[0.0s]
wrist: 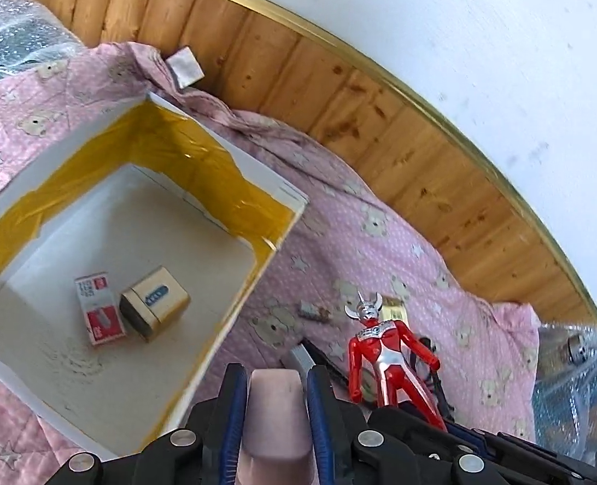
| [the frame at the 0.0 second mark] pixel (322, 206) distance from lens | 53.4 cm |
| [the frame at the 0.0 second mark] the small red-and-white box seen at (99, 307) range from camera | 28.0 cm |
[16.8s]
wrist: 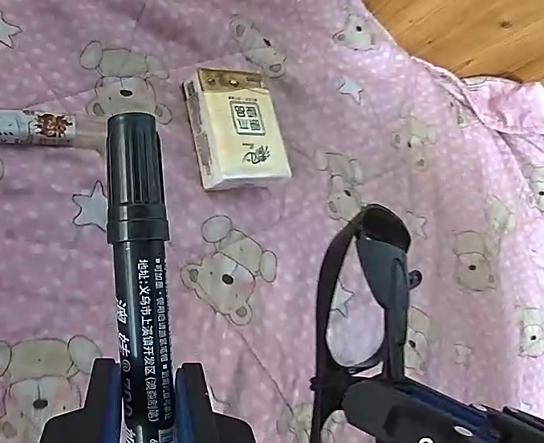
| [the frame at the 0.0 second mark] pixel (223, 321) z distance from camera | 35.3 cm |
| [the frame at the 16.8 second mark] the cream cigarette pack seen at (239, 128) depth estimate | 30.2 cm |
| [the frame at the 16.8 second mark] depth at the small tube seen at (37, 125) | 23.8 cm |
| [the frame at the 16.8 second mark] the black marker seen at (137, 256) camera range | 11.9 cm |
